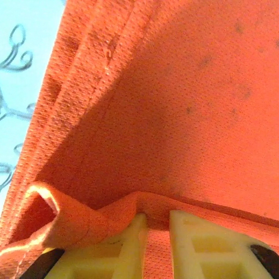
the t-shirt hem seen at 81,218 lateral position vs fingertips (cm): left 2.1
